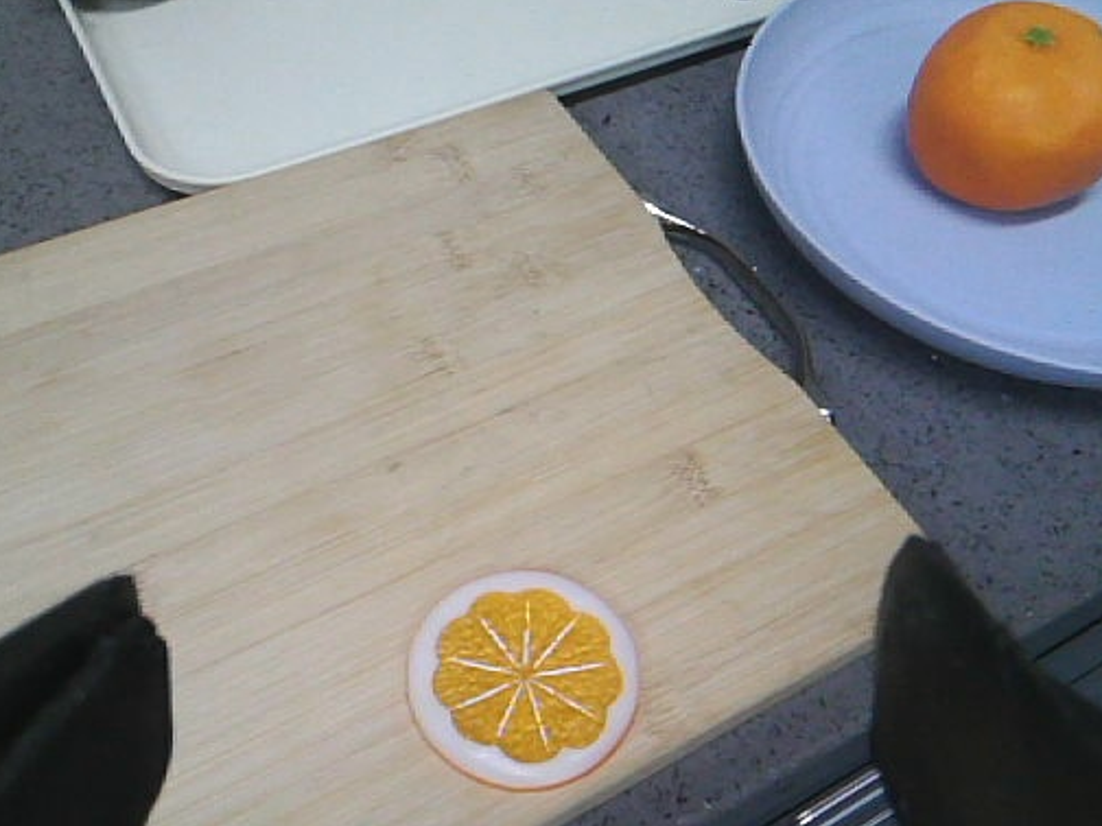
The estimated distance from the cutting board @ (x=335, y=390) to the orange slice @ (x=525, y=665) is 0.107 metres.
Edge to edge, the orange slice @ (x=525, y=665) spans 0.058 metres.
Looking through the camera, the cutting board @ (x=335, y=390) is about 0.325 metres away.
